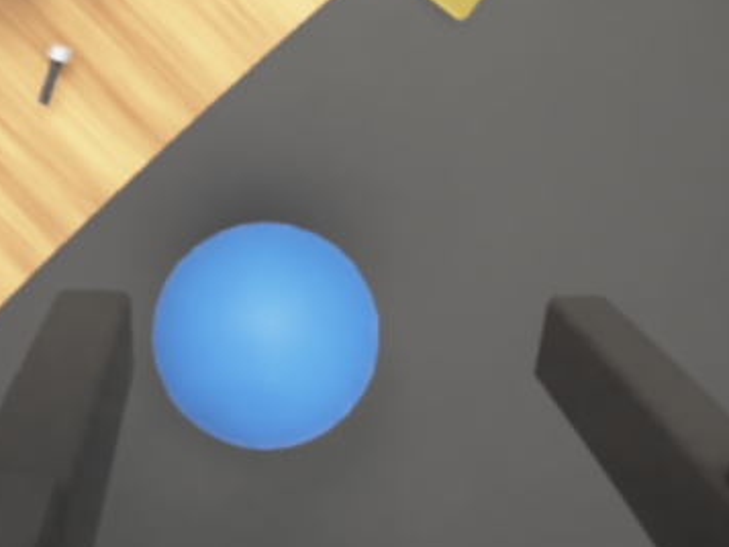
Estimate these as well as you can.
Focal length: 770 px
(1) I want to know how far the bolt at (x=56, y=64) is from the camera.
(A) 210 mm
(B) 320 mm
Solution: A
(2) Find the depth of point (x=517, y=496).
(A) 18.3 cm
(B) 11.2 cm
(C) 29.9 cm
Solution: C
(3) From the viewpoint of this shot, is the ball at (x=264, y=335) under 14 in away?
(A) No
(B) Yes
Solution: B
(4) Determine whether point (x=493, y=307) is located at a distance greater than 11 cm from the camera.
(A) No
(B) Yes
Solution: B
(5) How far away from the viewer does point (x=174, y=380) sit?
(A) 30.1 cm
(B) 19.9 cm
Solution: B
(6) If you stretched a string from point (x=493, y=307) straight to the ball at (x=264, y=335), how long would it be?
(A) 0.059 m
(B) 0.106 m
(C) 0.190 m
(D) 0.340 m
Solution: B
